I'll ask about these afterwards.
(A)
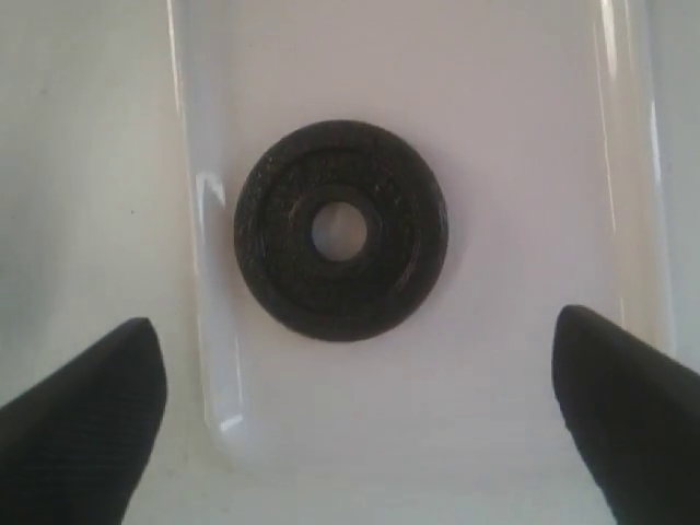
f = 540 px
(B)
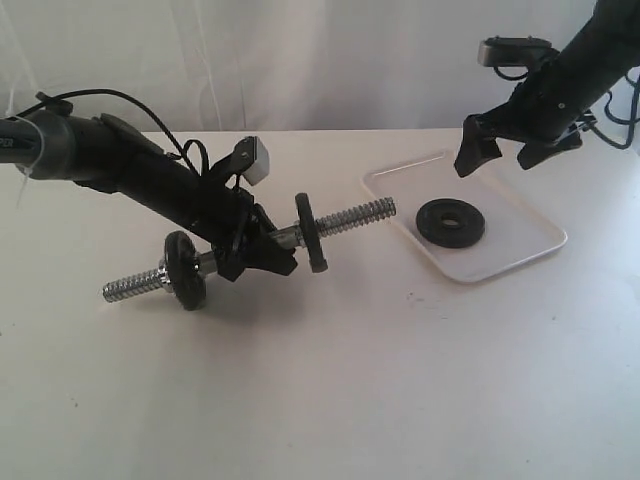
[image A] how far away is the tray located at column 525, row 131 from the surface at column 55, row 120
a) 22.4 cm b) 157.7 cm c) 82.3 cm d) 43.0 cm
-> a)
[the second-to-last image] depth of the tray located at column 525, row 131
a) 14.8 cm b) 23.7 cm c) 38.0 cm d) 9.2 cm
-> b)
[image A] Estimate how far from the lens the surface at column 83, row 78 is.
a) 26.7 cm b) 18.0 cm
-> a)
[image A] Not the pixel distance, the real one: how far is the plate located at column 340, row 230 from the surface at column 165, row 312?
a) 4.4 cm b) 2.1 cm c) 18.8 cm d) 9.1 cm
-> d)
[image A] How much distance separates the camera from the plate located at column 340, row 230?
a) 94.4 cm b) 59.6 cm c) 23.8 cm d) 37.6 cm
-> c)
